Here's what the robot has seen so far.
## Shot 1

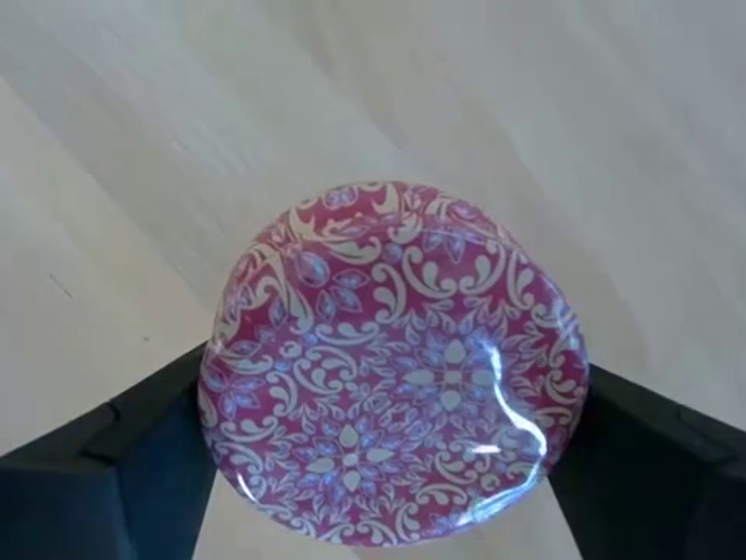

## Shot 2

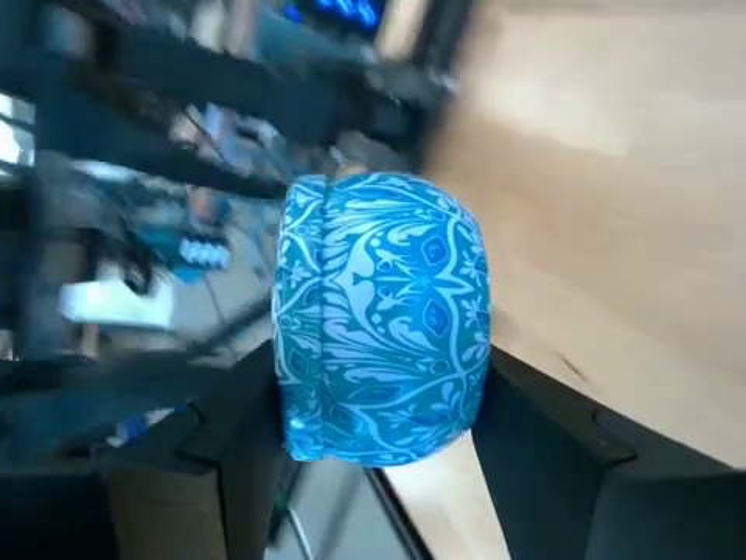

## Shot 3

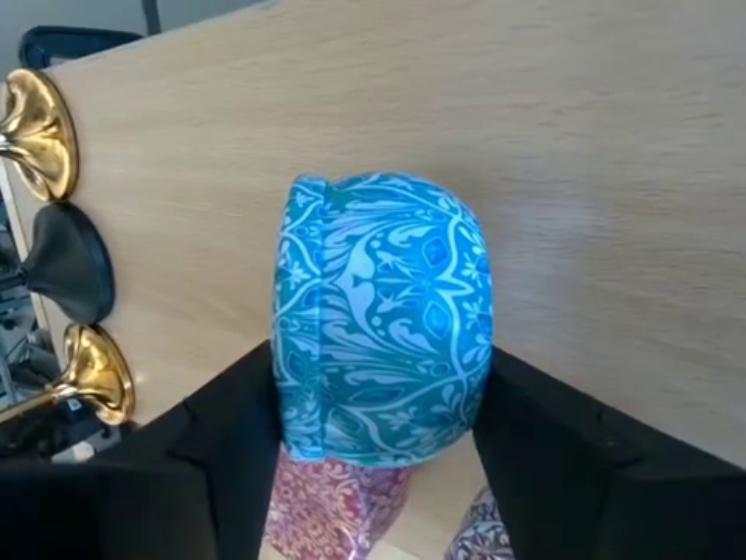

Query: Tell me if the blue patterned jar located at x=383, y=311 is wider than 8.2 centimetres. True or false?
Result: False
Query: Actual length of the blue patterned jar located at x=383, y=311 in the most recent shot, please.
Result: About 5.6 centimetres
